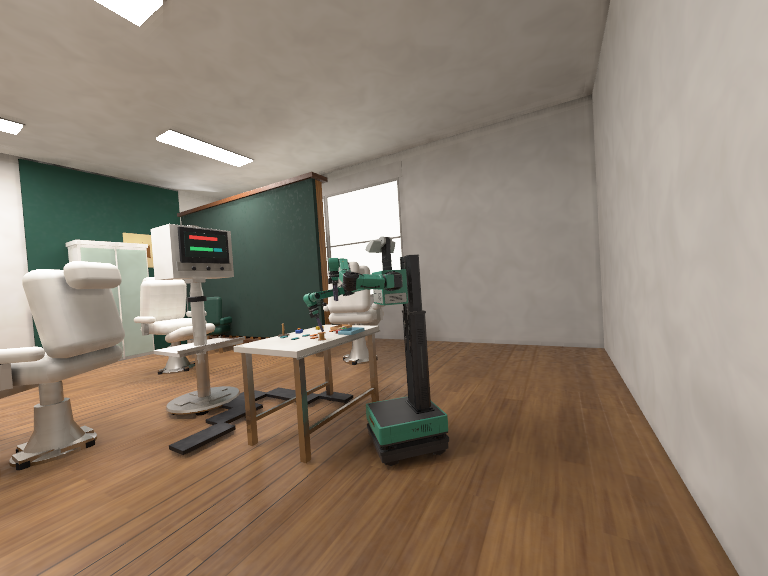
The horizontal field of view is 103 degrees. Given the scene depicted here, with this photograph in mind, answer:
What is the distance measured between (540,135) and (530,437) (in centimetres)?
409.6

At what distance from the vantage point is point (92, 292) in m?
2.300

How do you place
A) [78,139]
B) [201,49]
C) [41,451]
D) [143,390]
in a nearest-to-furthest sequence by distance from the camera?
[41,451] → [201,49] → [143,390] → [78,139]

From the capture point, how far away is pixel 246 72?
3203mm

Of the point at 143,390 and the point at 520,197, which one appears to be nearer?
the point at 143,390

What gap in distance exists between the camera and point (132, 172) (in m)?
5.583

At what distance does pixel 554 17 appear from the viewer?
9.040 ft

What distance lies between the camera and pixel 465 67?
334.1cm

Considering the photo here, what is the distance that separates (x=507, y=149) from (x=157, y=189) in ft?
21.984

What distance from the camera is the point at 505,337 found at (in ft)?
15.404

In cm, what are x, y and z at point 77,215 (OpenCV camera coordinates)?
(-521.0, -123.2, 520.6)

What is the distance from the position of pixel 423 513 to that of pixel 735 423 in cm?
121.6

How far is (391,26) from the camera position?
274.0 cm

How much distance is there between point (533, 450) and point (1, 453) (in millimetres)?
3736

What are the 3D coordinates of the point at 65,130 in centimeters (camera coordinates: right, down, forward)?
(-423.5, -209.4, 407.2)

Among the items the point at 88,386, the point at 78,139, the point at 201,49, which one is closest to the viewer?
the point at 201,49

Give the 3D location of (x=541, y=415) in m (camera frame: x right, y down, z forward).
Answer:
(1.182, 0.957, 2.298)

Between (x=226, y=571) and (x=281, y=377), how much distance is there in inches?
101.97

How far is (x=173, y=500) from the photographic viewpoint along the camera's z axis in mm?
1612

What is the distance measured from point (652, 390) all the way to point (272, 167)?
6132 mm

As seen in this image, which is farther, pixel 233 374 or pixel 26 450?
pixel 233 374

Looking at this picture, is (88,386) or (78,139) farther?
(78,139)

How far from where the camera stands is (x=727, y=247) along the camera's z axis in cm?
101.4
